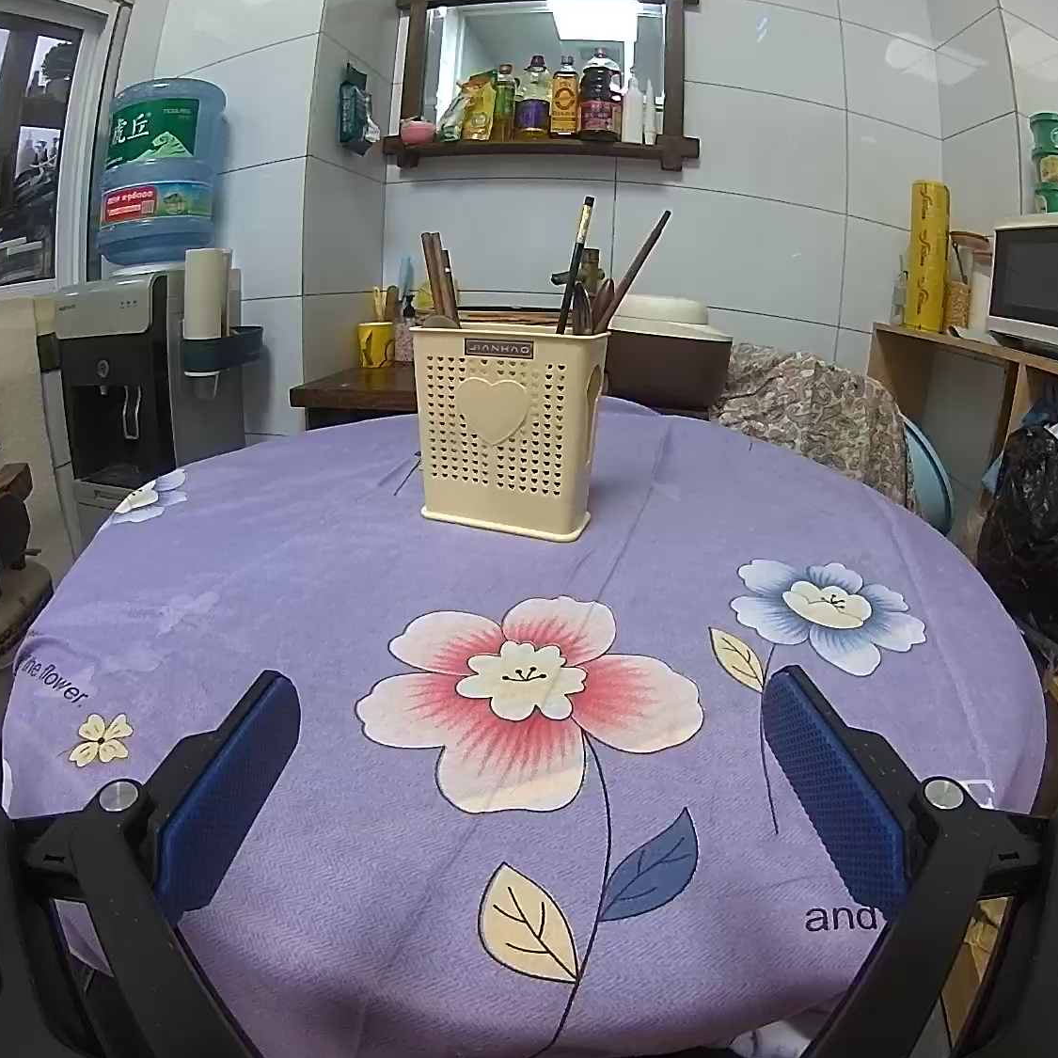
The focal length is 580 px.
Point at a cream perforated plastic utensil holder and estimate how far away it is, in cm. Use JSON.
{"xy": [507, 400], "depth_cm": 41.2}
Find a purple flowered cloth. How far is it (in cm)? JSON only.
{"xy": [532, 845], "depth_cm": 19.0}
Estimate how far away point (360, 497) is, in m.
0.505
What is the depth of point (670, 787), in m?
0.218
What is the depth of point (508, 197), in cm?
129.5
